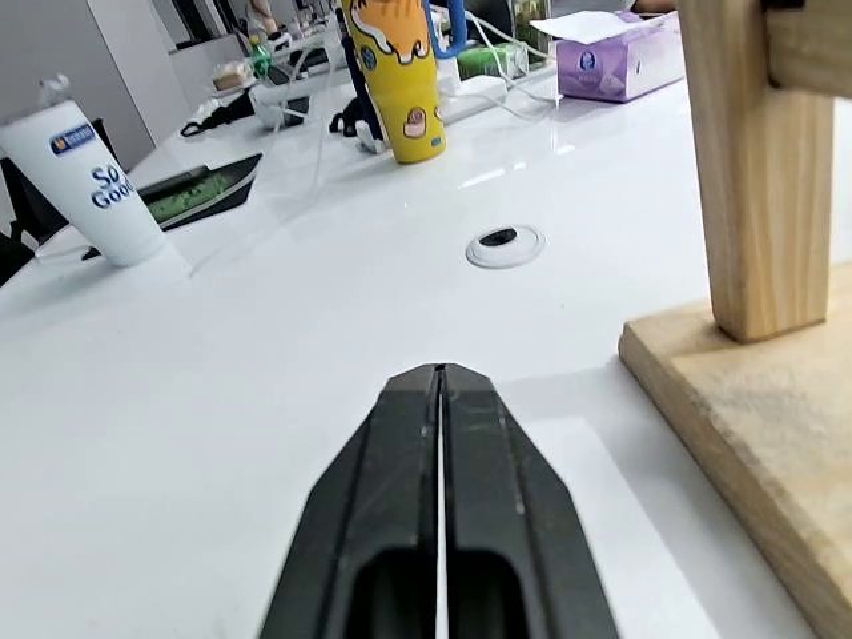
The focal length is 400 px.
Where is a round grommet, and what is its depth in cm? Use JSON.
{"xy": [505, 246], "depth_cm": 29.1}
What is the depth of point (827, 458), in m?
0.12
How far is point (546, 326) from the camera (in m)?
0.22
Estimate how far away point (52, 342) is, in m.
0.37
